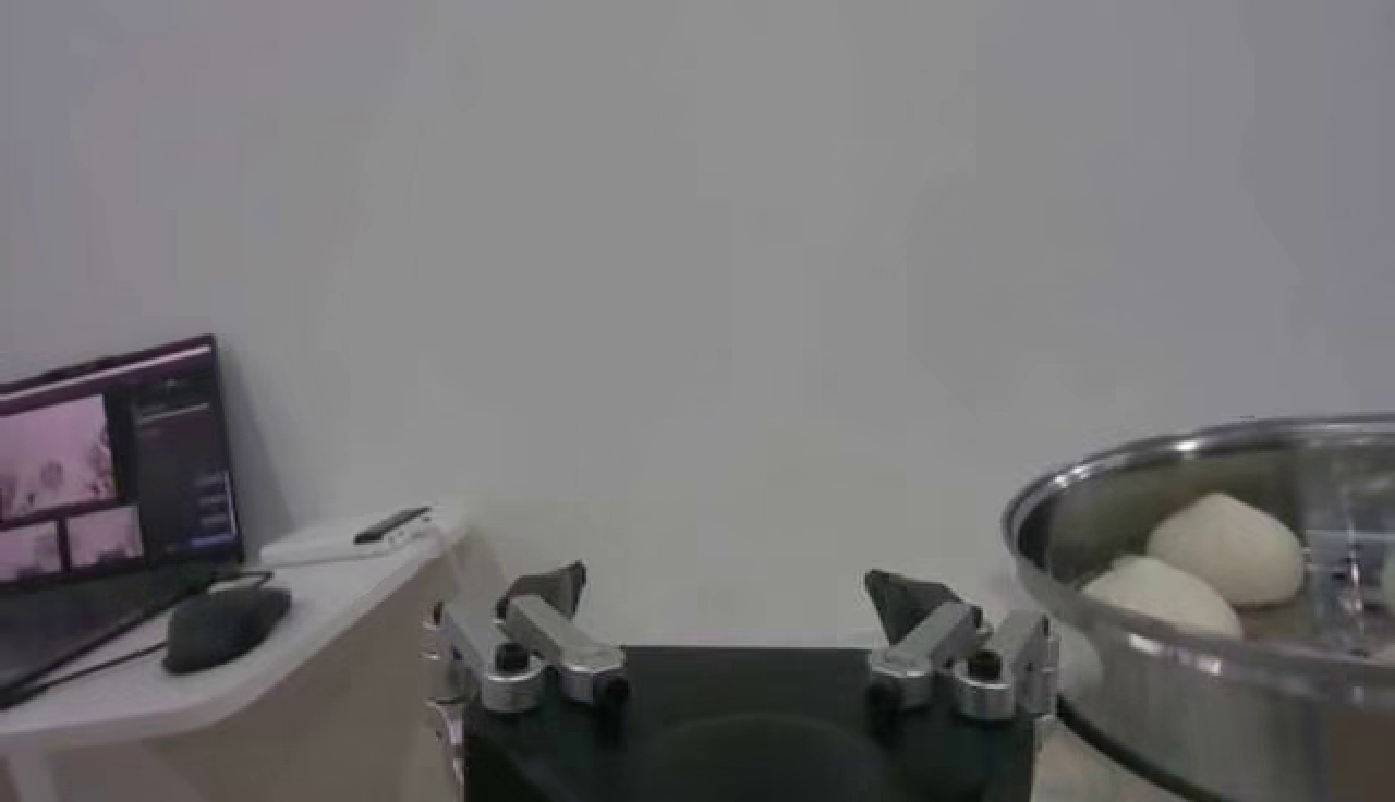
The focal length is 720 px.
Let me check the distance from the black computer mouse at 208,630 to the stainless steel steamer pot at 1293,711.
0.618 m
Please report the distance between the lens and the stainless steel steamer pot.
0.237 m
